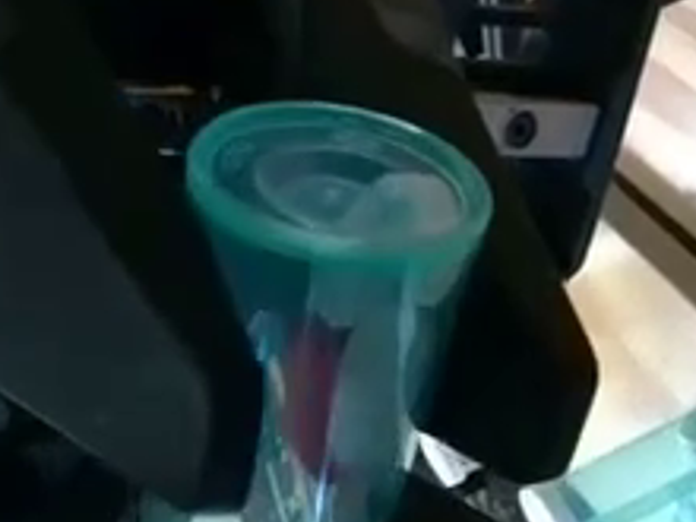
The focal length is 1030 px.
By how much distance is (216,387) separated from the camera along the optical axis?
3.15 inches

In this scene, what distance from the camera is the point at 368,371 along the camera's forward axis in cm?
8.4

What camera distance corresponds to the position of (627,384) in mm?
389

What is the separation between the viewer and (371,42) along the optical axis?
126mm

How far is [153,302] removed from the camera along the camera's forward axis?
8.0 cm
